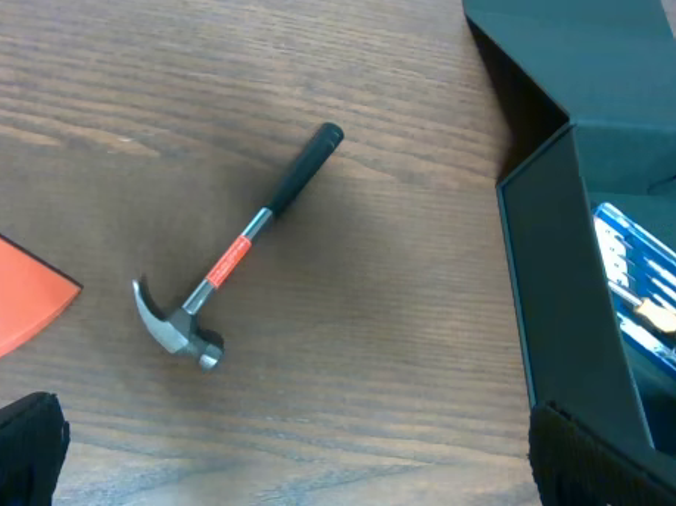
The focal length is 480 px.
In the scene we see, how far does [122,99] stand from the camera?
1.022 feet

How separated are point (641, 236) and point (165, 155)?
32.7 centimetres

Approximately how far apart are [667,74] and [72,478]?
0.48m

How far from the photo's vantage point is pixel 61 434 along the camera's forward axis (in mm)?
93

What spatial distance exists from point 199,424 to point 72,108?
21.9 cm

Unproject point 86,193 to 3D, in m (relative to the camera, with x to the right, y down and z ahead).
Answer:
(-0.156, -0.037, 0.284)

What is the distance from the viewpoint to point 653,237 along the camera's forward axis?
1.135 ft

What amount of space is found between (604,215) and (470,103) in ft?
0.41

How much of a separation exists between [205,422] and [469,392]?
157 millimetres

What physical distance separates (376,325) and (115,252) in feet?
0.54

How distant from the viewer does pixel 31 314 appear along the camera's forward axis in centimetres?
24.7

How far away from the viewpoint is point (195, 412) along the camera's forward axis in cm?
25.7

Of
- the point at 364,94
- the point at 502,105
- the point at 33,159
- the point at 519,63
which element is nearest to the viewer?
the point at 33,159

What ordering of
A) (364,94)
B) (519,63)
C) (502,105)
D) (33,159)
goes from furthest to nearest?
(502,105) > (364,94) > (519,63) > (33,159)

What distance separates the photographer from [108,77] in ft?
1.03

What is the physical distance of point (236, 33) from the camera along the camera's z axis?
1.151 ft

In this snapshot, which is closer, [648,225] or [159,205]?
[159,205]

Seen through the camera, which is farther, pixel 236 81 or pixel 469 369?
pixel 236 81

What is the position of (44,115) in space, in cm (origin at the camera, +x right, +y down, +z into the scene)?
(-19.1, -9.0, 29.5)

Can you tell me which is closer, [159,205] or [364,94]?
[159,205]

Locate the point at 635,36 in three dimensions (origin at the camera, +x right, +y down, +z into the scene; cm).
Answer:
(26.3, -19.3, 44.4)

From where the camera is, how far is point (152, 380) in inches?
10.12

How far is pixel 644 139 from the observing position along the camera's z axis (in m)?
0.30
